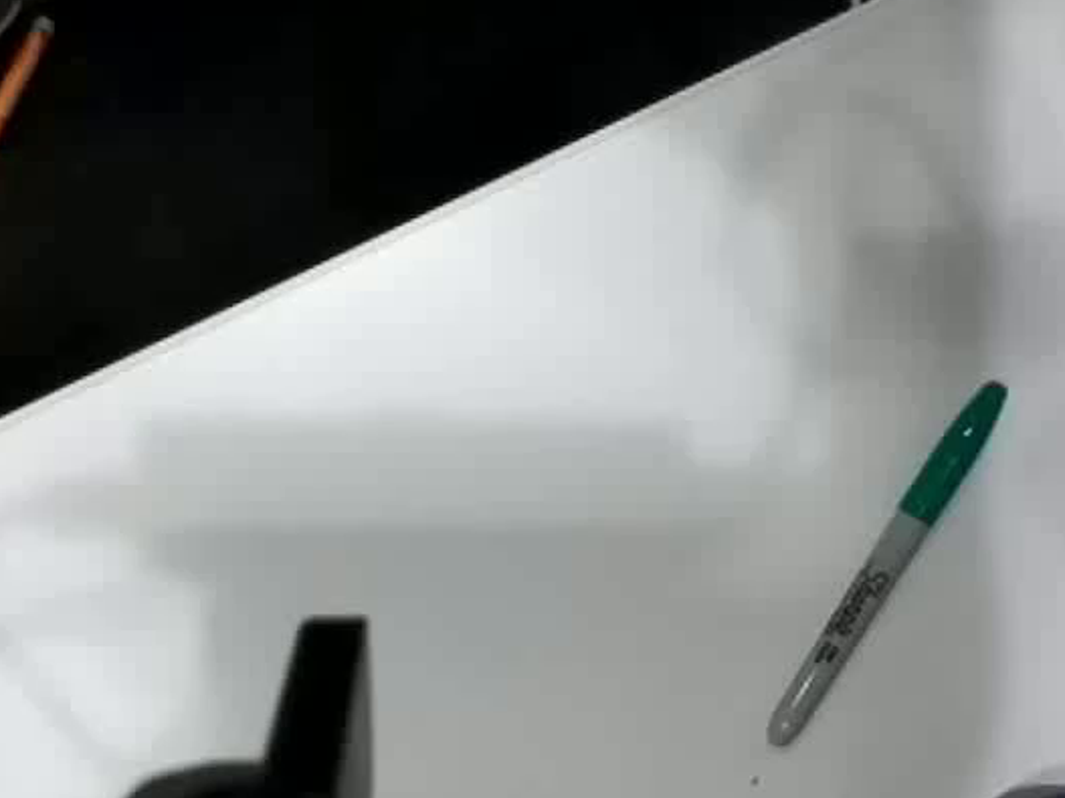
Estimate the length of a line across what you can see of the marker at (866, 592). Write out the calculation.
Actual size: about 13.5 cm
Opposite edges: (771, 742), (1000, 384)
Size in the image = sqrt((1000 - 771)^2 + (742 - 384)^2) = 425 px
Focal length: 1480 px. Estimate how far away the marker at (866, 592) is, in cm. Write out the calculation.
Depth = focal length * actual size / size in the image = 1480 * 13.5 / 425 = 47.0 cm
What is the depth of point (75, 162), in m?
1.15
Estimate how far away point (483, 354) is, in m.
0.46
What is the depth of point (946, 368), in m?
0.48
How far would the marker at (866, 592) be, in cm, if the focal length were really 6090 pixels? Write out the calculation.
Depth = focal length * actual size / size in the image = 6090 * 13.5 / 425 = 193.4 cm
